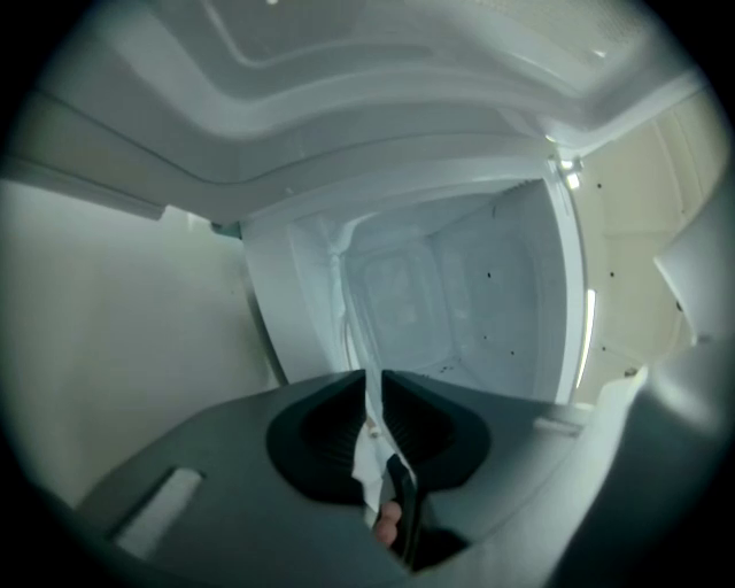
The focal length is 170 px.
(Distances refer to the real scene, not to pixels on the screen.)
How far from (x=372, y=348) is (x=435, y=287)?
0.620ft

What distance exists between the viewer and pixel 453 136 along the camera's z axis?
0.051 m

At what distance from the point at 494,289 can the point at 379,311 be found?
217mm

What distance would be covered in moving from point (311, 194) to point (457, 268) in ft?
0.937

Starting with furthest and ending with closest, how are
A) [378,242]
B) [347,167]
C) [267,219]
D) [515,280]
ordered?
[378,242]
[515,280]
[267,219]
[347,167]

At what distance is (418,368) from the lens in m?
0.367

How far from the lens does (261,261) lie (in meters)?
0.085

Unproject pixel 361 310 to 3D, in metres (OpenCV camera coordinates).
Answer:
(-0.016, 0.046, 0.356)

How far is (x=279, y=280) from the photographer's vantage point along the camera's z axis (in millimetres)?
86

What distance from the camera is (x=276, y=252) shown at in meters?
0.085

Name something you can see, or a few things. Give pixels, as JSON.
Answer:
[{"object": "clear glass turntable plate", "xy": [372, 441]}]

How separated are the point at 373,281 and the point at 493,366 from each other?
0.273 m

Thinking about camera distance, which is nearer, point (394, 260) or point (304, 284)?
point (304, 284)

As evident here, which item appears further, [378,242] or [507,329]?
[378,242]

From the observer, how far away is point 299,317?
8.8 cm

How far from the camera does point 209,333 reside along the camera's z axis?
70 millimetres

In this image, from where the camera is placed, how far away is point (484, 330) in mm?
258

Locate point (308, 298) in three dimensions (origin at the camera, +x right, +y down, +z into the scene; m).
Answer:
(-0.033, 0.005, 0.092)
